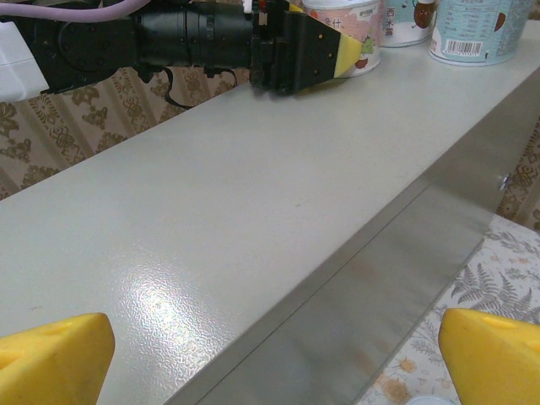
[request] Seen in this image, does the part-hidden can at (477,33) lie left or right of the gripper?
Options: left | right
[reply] right
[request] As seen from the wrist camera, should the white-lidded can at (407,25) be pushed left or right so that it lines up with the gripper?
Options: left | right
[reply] left
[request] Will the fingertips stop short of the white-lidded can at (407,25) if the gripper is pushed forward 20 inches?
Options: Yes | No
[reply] No
